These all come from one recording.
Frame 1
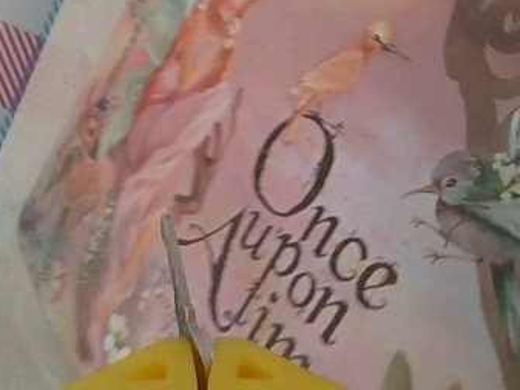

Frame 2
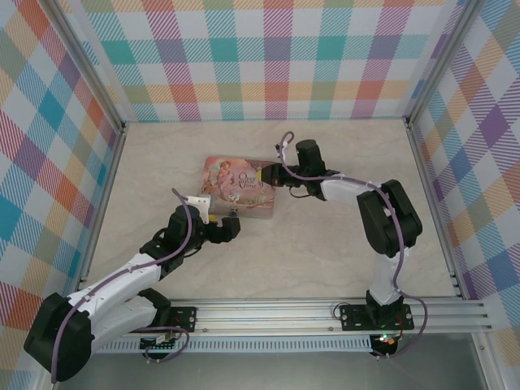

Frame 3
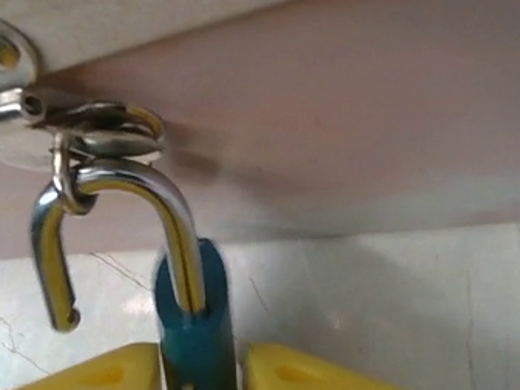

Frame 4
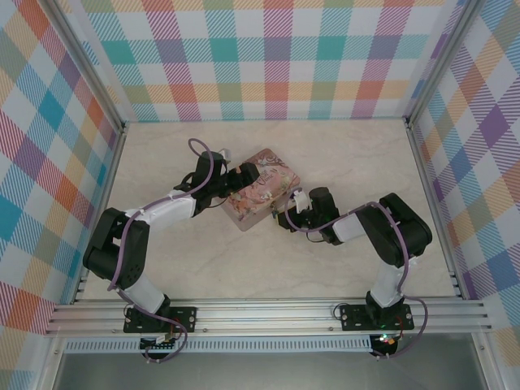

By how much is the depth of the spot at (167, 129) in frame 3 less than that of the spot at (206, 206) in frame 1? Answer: 10.2 centimeters
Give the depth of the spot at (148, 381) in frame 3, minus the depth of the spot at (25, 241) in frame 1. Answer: -18.1 centimeters
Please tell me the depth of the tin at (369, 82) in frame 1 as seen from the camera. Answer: about 14.3 centimeters
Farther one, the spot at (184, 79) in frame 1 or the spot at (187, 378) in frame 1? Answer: the spot at (184, 79) in frame 1
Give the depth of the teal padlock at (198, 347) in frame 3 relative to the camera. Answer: about 8.4 centimeters
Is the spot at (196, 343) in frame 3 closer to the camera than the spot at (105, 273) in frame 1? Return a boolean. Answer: true
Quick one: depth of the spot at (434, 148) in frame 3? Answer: about 7.8 centimeters
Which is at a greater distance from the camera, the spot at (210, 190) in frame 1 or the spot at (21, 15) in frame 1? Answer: the spot at (21, 15) in frame 1
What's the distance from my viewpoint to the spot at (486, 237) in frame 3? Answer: about 10.5 centimeters
